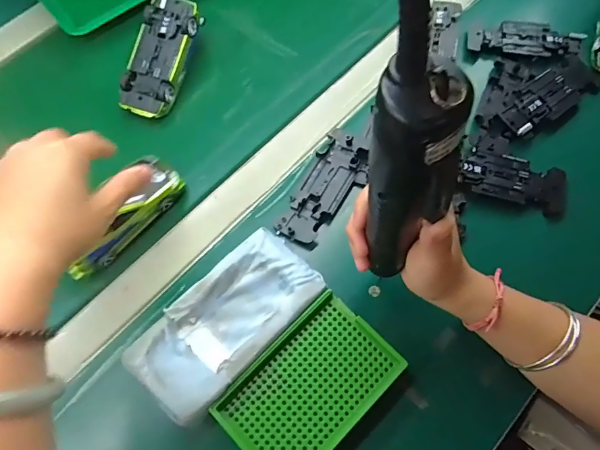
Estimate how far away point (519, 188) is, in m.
0.399
